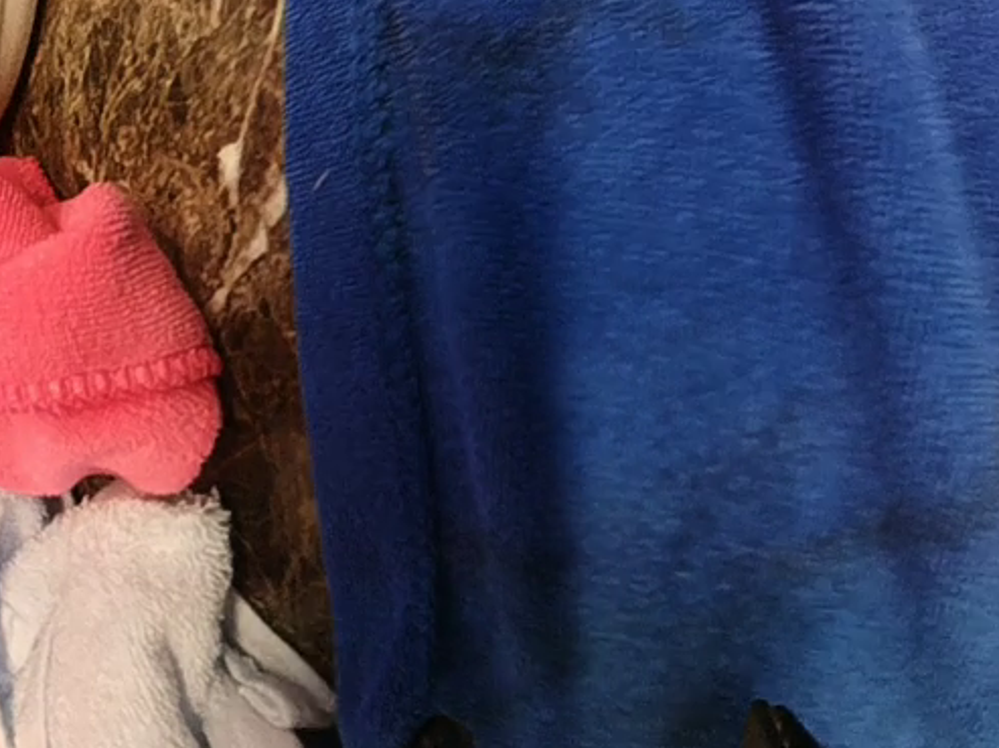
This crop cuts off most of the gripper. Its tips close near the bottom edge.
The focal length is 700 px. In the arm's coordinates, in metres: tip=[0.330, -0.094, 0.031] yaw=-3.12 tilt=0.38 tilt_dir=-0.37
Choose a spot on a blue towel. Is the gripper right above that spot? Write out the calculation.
Blue towel: pixel (779, 246)
Spot straight below the gripper: (644, 673)
Error right in the picture ~ 0.018 m
Error up in the picture ~ 0.070 m
Picture right, in the arm's axes = (cos(yaw), sin(yaw)) = (cos(-3.12), sin(-3.12)) = (-1.000, -0.022)
Picture up, in the arm's axes = (-sin(yaw), cos(yaw)) = (0.022, -1.000)
Move = error right * picture right + error up * picture up = 0.018 * (-1.000, -0.022) + 0.070 * (0.022, -1.000) = (-0.016, -0.070) m
Target = tip + move = (0.330, -0.094) + (-0.016, -0.070) = (0.314, -0.164) m
Length of the move = sqrt((-0.016)**2 + (-0.070)**2) = 0.072 m
Lined up (within 0.02 m)? 0.072 >= 0.02, so no
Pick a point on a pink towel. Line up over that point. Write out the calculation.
Pink towel: pixel (90, 361)
Spot straight below the gripper: (644, 673)
Error right in the picture ~ -0.077 m
Error up in the picture ~ 0.057 m
Picture right, in the arm's axes = (cos(yaw), sin(yaw)) = (cos(-3.12), sin(-3.12)) = (-1.000, -0.022)
Picture up, in the arm's axes = (-sin(yaw), cos(yaw)) = (0.022, -1.000)
Move = error right * picture right + error up * picture up = -0.077 * (-1.000, -0.022) + 0.057 * (0.022, -1.000) = (0.078, -0.055) m
Target = tip + move = (0.330, -0.094) + (0.078, -0.055) = (0.408, -0.149) m
Length of the move = sqrt(0.078**2 + (-0.055)**2) = 0.095 m
Lined up already (within 0.02 m)? 0.095 >= 0.02, so no
